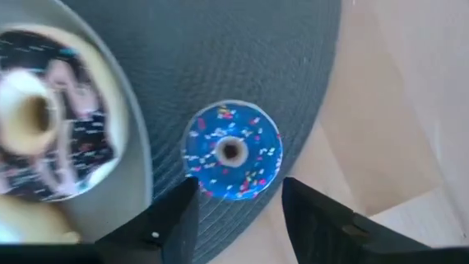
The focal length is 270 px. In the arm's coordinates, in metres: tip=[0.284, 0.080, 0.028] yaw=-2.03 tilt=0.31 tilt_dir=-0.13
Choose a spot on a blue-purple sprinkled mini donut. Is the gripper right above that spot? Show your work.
Blue-purple sprinkled mini donut: at (232, 151)
Where the gripper would land: (246, 185)
Gap right in the picture ~ -0.007 m
Gap up in the picture ~ 0.016 m
Picture right, in the arm's axes = (cos(yaw), sin(yaw)) = (cos(-2.03), sin(-2.03)) = (-0.443, -0.896)
Picture up, in the arm's axes = (-sin(yaw), cos(yaw)) = (0.896, -0.443)
Move = gap right * picture right + gap up * picture up = -0.007 * (-0.443, -0.896) + 0.016 * (0.896, -0.443) = (0.017, -0.001) m
Goal = tip + move = (0.284, 0.080) + (0.017, -0.001) = (0.301, 0.079) m
Length of the move = sqrt(0.017**2 + (-0.001)**2) = 0.017 m
Lined up (within 0.02 m)? 0.017 < 0.02, so yes
